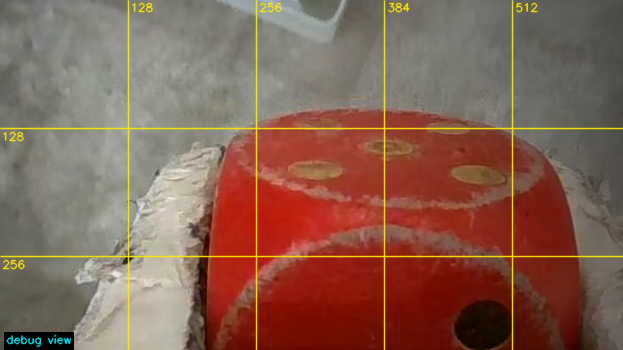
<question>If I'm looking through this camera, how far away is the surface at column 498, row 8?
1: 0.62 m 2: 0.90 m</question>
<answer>1</answer>
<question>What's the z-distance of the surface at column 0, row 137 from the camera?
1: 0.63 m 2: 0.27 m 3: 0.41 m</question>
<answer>1</answer>
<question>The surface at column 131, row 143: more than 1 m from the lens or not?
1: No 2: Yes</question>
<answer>1</answer>
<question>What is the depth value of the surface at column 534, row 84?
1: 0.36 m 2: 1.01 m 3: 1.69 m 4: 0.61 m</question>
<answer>4</answer>
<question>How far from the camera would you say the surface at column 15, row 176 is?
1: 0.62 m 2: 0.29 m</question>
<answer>1</answer>
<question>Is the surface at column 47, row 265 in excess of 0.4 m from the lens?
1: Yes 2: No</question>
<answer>1</answer>
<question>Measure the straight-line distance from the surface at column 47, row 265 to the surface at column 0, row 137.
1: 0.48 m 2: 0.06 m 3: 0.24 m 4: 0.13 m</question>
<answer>4</answer>
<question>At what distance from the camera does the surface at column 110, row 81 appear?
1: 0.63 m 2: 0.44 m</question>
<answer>1</answer>
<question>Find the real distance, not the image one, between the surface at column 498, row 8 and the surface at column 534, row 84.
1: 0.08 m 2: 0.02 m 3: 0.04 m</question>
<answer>1</answer>
